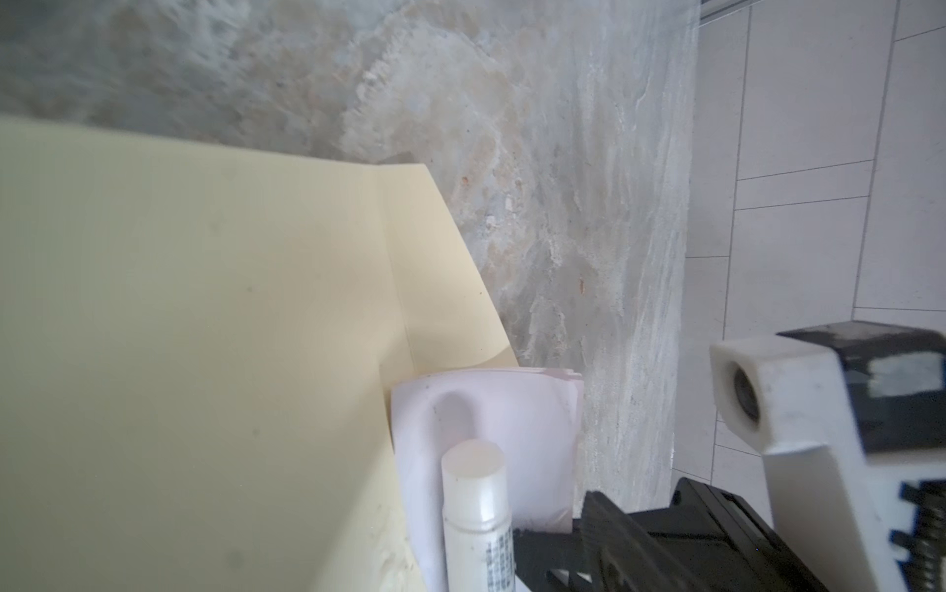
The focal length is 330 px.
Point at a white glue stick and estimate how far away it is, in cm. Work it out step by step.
Pixel: (478, 519)
Edges: (443, 519), (510, 514)
Size in the image = √((510 - 443)² + (519 - 514)²) = 67 px
Physical size ≈ 2.3 cm
Distance from the camera = focal length · physical size / size in the image = 330 · 2.3 / 67 = 11.3 cm
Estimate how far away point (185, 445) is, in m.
0.074
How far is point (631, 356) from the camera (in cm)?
31.3
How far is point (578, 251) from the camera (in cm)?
21.4
